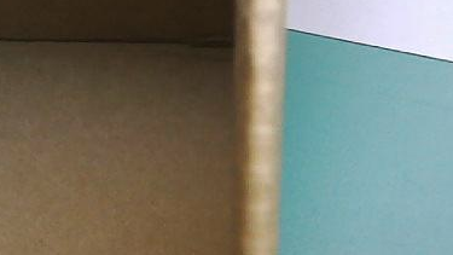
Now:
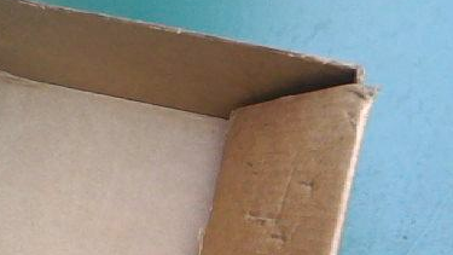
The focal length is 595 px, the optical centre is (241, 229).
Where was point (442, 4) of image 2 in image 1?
[316, 203]
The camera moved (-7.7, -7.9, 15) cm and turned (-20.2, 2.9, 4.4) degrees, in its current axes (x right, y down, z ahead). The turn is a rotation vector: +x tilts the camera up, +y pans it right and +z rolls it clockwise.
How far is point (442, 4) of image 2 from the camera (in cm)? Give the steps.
In image 1: (316, 203)
Lens distortion: small
With the camera's turn undone = (316, 203) rotated by (20.2, -2.9, -4.4) degrees = (279, -24)
Shift in x = 279 - 442 = -163 px
Pixels from centre = 279 - 241 = 38 px
Depth = (focal length · move right - pixels from centre · move ahead) / shift = (595 · (-7.7) - 38 · 15) / (-163) = (-4581.5 - 570) / (-163) = -5151.5 / (-163) = 31.6 cm
